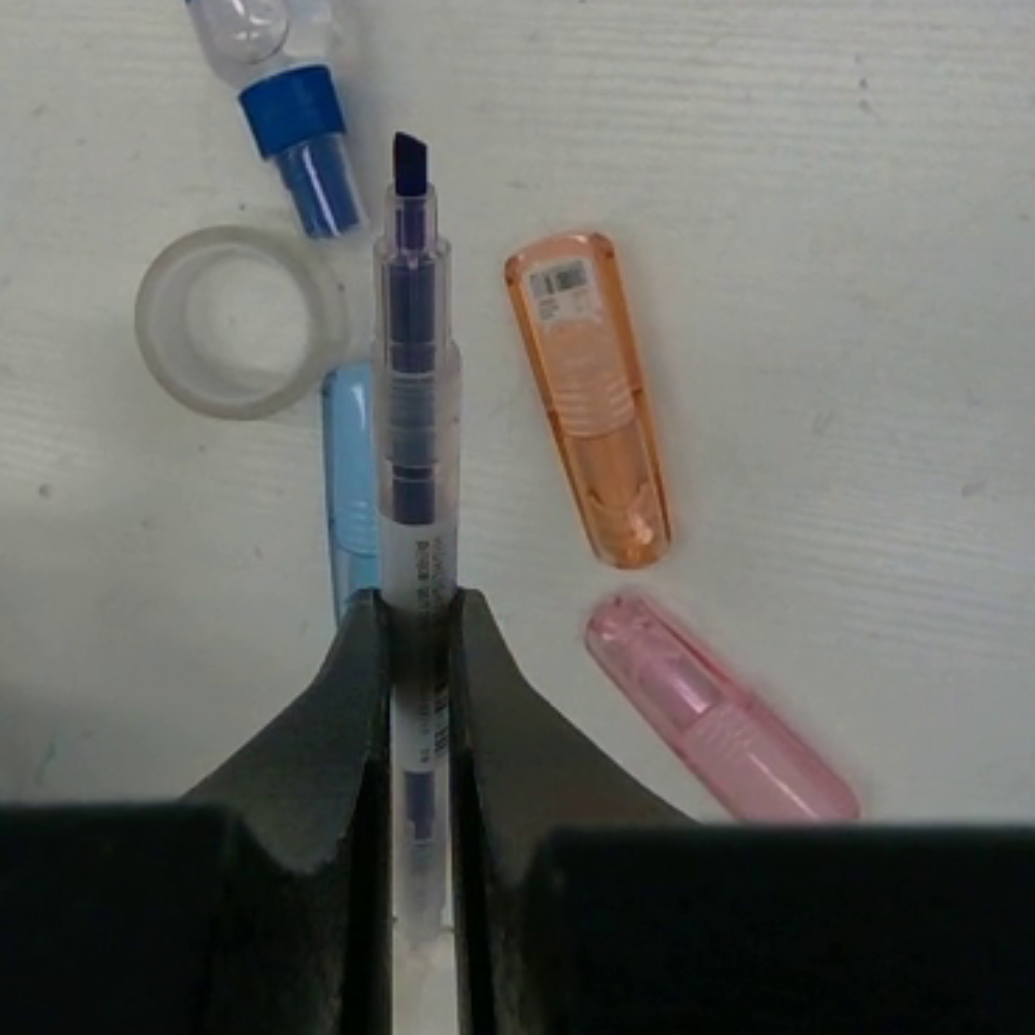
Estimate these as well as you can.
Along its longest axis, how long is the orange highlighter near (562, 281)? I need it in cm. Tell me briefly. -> Probably 8.5 centimetres.
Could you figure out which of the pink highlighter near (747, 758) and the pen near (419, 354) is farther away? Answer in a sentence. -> The pink highlighter is the more distant one.
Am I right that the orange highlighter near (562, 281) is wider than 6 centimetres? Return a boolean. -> false
